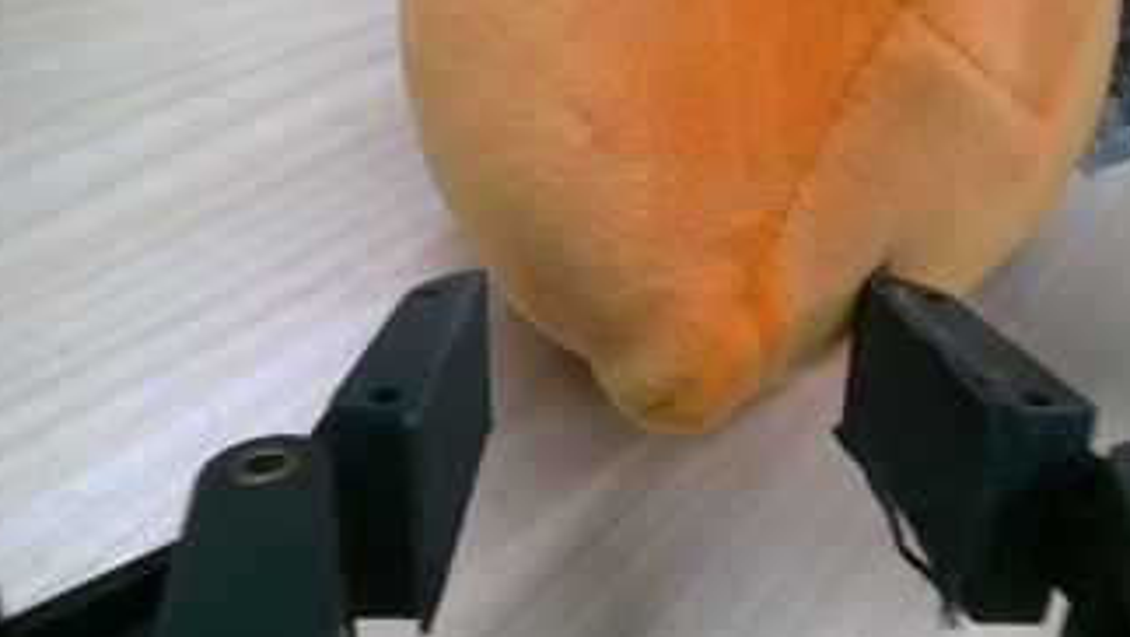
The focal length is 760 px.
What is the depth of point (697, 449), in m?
0.150
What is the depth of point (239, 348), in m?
0.142
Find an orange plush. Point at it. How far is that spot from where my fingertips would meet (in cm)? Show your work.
Where the fingertips would meet: pixel (670, 344), depth ≈ 11.4 cm
Orange plush: pixel (757, 75), depth ≈ 9.9 cm
Forward = object depth − fingertip depth = 9.9 − 11.4 = -1.5 cm
Right of the fingertips ≈ 1.0 cm
Down from the fingertips ≈ -3.6 cm
Straight-line distance = √(forward² + right² + down²) = √((-1.5)² + 1.0² + (-3.6)²) = 4.0 cm
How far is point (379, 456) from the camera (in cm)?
7.0
